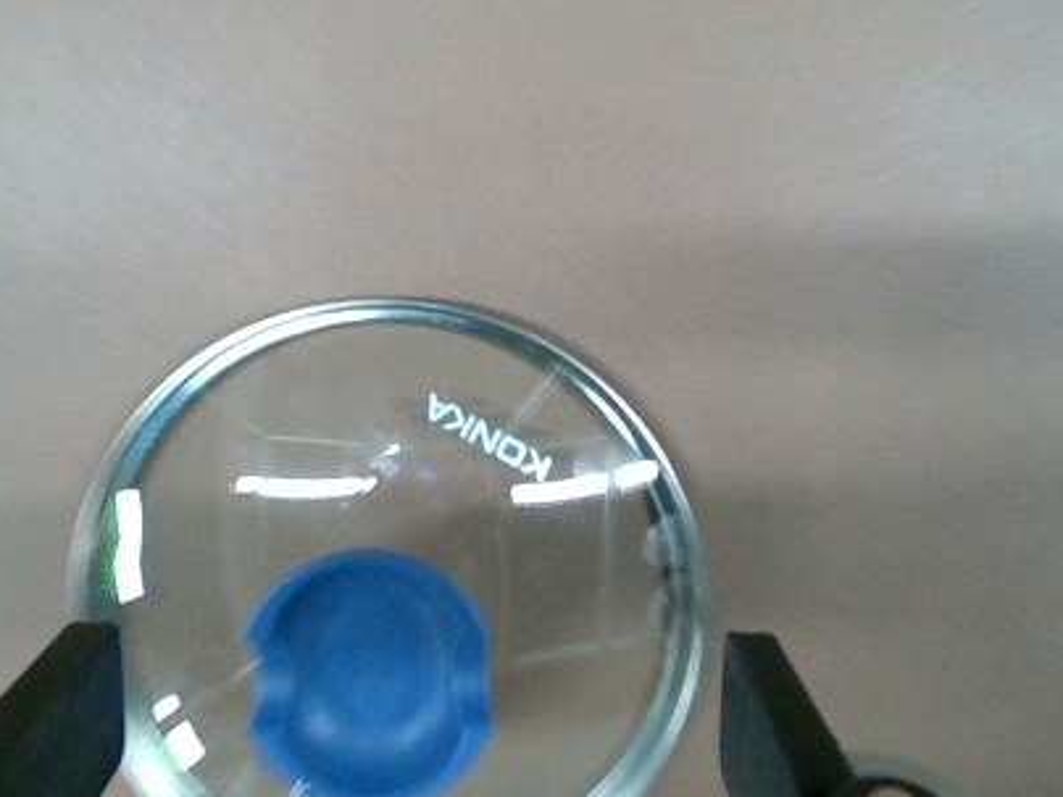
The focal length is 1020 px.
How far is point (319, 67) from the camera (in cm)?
27.4
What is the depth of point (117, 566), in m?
0.285
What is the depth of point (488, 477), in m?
0.281
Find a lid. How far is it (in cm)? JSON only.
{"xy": [377, 658], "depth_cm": 23.6}
